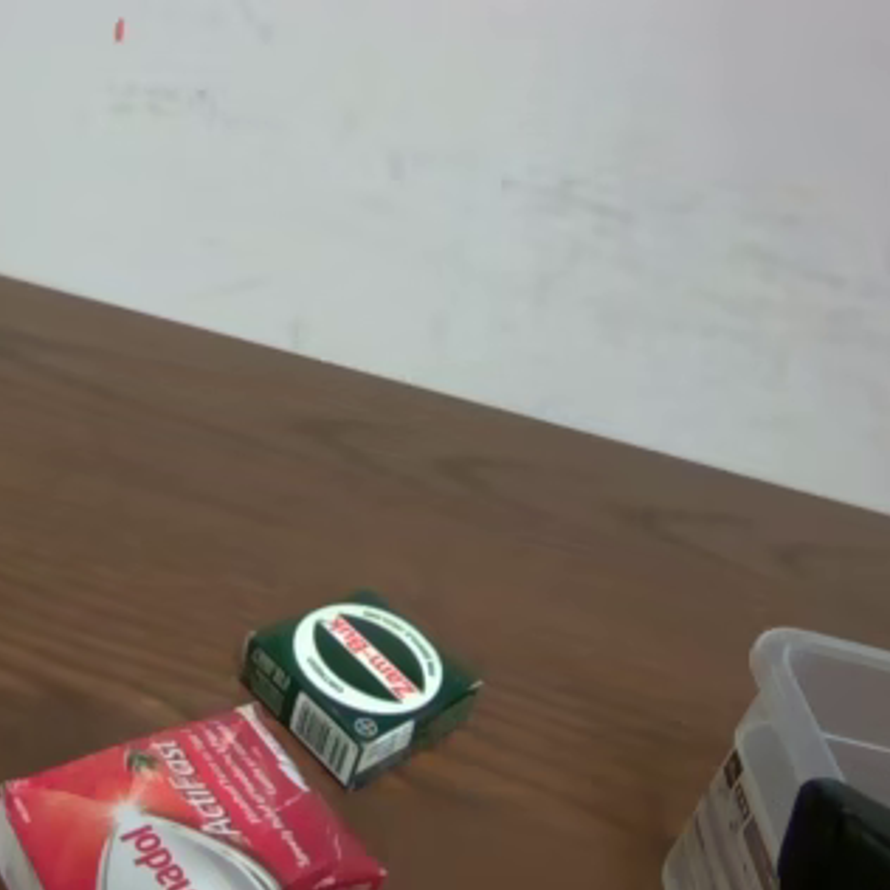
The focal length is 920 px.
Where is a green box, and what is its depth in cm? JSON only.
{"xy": [350, 674], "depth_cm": 32.5}
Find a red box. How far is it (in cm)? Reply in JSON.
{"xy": [187, 868], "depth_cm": 23.1}
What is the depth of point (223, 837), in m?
0.242
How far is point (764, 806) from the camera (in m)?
0.256
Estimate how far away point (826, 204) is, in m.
0.515
